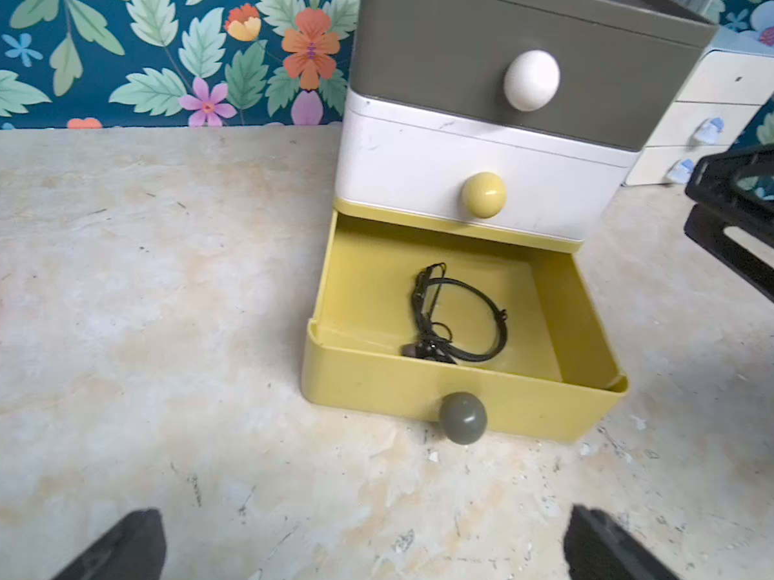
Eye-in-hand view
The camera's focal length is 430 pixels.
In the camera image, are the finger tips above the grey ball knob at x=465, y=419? no
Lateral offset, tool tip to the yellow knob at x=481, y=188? 2.8 inches right
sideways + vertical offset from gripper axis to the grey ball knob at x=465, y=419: 2.1 inches right, then 3.5 inches down
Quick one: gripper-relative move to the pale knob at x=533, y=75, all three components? 3.4 inches right, then 3.1 inches up, then 7.6 inches forward
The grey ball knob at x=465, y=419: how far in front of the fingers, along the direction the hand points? 5.0 inches
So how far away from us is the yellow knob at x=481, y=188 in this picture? 11.1 inches
